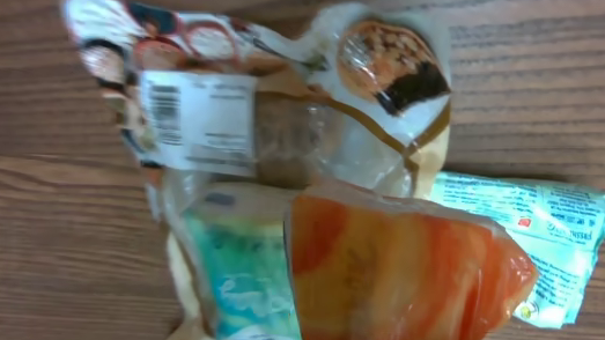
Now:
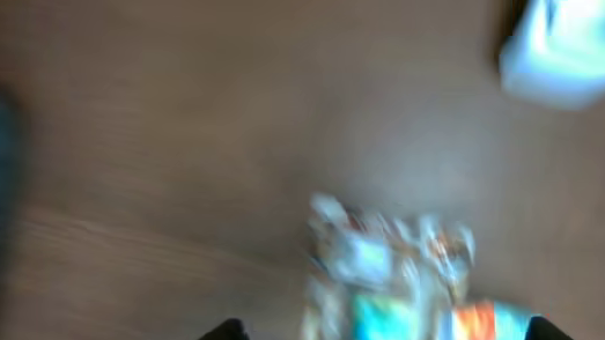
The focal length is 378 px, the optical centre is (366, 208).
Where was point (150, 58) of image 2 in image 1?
out of view
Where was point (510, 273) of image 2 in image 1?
[547, 93]
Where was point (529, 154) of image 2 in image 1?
out of view
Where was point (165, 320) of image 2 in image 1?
out of view
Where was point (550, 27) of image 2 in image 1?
out of view
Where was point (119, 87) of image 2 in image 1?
out of view
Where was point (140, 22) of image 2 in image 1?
out of view
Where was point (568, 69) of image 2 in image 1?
out of view
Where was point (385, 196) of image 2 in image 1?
out of view
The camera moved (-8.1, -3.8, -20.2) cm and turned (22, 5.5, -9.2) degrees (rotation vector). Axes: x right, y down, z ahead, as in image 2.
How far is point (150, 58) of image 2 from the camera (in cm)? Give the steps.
Match in image 1: out of view, so can't triangulate
Depth ≈ 36.1 cm
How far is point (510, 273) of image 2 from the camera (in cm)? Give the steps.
Match in image 1: (547, 93)
Lens distortion: small
With the camera's turn undone = (547, 93) rotated by (-22, -5.5, 9.2) degrees = (504, 268)
Shift in x = 504 - 510 = -6 px, too small to triangulate
Depth ≈ 38.8 cm
